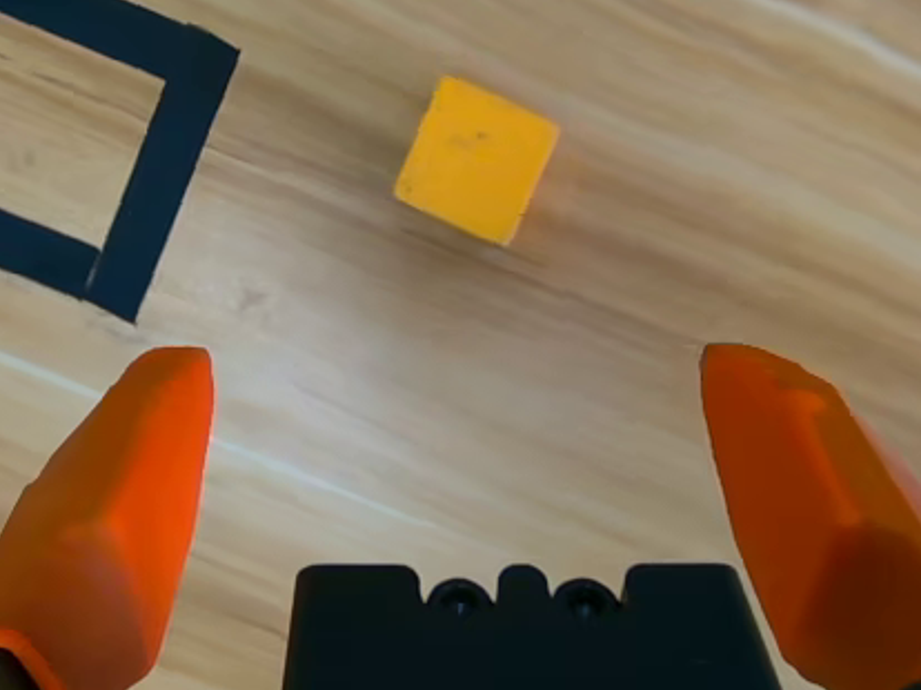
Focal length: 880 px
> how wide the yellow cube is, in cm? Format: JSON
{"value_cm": 3.9}
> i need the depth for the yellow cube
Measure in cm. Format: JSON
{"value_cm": 26.4}
